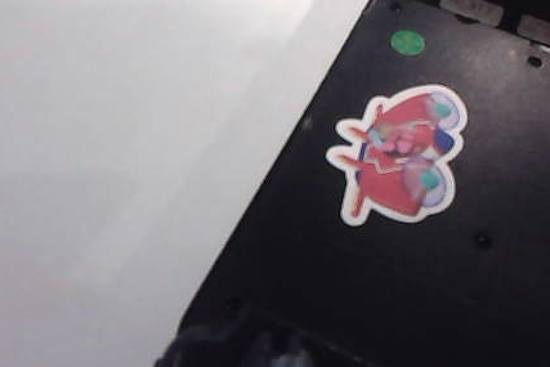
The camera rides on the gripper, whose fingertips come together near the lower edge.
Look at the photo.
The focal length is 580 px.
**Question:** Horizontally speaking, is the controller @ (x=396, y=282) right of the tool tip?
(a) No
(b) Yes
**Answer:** b

